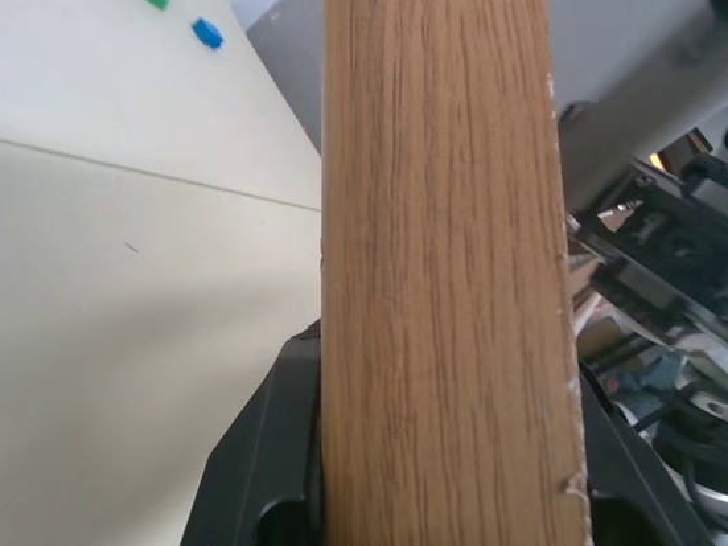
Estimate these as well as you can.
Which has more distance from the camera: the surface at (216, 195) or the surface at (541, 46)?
That's the surface at (216, 195).

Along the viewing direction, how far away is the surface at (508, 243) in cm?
Close to 6.2 cm.

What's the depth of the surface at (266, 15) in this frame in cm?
The surface at (266, 15) sits about 89.0 cm away.

